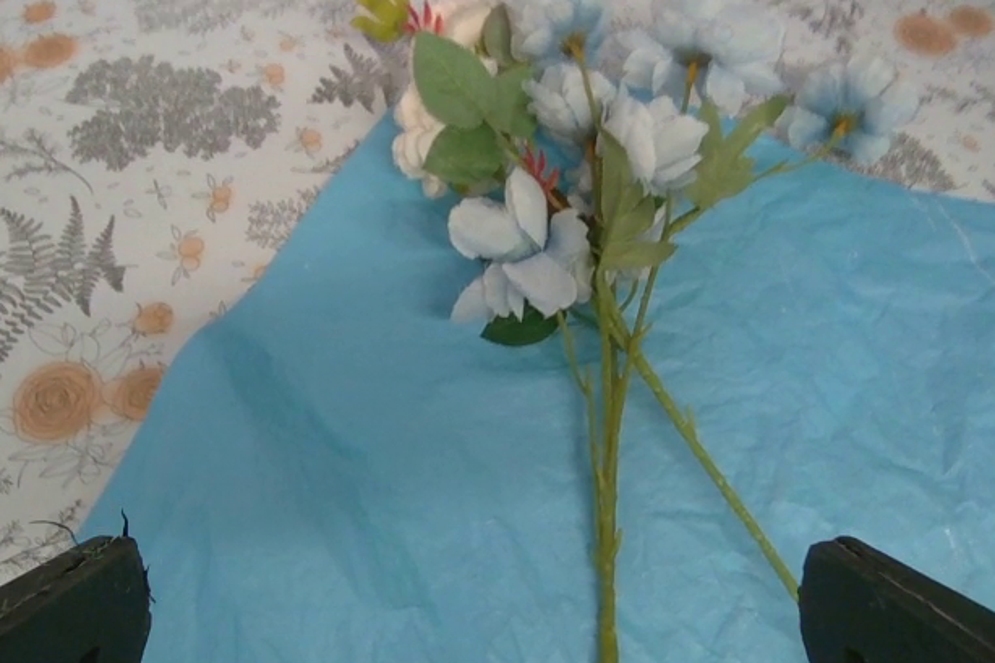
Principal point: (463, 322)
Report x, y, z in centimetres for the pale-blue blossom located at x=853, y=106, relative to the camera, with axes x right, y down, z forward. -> [21.2, -11.8, 37.9]
